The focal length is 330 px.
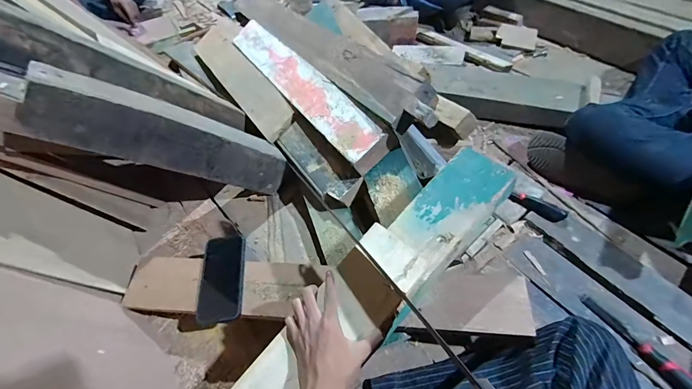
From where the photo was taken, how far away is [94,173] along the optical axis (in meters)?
0.709

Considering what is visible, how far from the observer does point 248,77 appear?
0.972 meters

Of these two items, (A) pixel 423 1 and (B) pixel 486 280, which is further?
(A) pixel 423 1

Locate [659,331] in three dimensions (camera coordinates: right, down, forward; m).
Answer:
(0.610, 0.267, 0.644)

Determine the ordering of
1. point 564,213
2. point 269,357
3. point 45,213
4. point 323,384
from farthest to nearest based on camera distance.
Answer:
point 564,213 → point 45,213 → point 269,357 → point 323,384

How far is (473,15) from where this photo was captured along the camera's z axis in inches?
51.80

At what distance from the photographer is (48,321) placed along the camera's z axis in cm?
45.6

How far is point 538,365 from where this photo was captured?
0.495 meters

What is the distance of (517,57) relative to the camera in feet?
3.855

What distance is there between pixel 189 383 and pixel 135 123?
48.8 centimetres

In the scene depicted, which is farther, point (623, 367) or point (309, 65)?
point (309, 65)

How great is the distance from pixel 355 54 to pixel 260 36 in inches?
17.70

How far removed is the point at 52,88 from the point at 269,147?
421 mm

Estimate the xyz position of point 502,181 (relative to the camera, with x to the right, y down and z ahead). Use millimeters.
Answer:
(244, -21, 518)

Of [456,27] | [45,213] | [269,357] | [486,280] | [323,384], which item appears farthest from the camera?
[456,27]

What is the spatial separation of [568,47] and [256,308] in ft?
4.438

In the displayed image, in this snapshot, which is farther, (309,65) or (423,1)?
(423,1)

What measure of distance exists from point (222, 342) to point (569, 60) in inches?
54.79

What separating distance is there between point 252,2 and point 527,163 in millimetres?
1184

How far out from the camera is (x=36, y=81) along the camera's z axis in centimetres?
49.6

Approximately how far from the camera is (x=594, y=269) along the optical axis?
28.35 inches

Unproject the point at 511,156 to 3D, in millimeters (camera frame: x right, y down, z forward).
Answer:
(460, -105, 920)

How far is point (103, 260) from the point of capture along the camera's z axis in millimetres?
720
